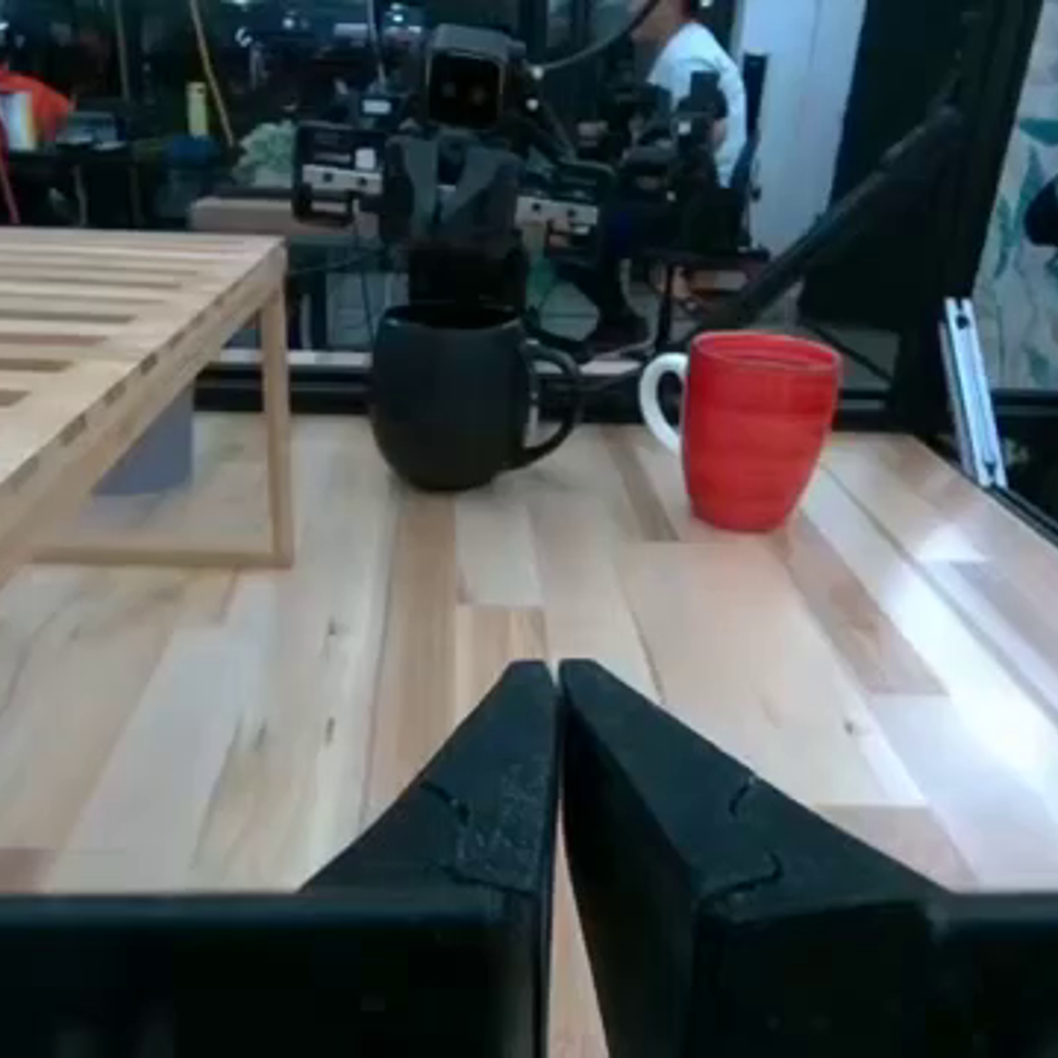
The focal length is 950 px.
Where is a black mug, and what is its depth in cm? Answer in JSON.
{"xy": [451, 351], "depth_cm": 57.9}
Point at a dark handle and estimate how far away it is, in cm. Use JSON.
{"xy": [536, 351], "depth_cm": 62.8}
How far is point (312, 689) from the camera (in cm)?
42.4
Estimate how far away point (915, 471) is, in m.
0.727
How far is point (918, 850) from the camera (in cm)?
34.6
